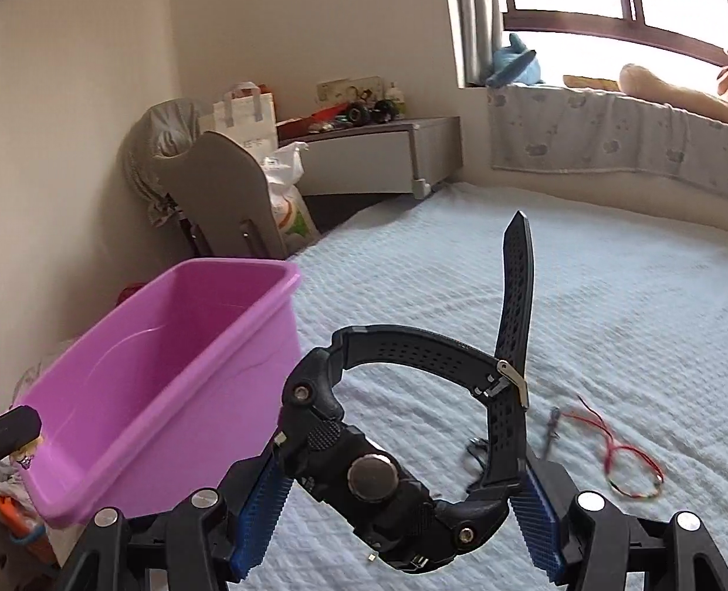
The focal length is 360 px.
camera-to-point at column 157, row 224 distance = 118.2 cm
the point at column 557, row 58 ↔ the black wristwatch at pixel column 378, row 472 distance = 189.8 cm
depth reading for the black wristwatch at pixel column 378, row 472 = 8.2 cm
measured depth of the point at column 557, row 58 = 126.1 cm
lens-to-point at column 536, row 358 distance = 45.1 cm
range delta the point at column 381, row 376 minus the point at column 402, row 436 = 9.2 cm
